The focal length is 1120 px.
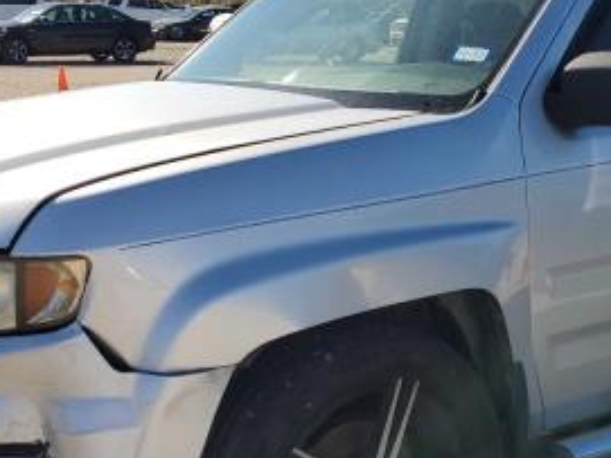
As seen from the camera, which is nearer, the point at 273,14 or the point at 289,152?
the point at 289,152

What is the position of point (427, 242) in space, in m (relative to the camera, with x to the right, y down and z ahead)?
(0.30, 0.03, 2.70)

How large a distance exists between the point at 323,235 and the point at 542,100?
2.64ft

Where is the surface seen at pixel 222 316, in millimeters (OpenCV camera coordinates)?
(-176, 189, 2420)

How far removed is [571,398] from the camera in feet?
10.3

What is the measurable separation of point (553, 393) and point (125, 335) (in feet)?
4.29

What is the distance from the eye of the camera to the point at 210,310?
2.41m

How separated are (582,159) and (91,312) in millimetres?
1382

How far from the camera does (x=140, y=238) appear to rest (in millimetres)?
2384

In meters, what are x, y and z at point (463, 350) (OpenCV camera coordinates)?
(0.43, 0.33, 3.02)

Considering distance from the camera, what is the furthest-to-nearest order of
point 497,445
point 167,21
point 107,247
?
1. point 167,21
2. point 497,445
3. point 107,247

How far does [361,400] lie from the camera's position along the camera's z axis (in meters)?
2.75

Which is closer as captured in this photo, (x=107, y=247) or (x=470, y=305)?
(x=107, y=247)

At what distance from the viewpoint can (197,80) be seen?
3.87 m

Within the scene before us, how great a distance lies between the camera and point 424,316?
295 cm

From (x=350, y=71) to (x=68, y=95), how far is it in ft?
3.14

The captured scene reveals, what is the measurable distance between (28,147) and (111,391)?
2.47 ft

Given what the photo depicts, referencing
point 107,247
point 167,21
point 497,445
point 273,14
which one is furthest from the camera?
point 167,21

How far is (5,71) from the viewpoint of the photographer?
87.3 feet

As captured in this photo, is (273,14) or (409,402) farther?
(273,14)

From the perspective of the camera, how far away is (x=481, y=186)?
280 centimetres

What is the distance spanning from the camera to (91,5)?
30.7m

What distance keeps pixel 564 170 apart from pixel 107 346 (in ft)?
4.27
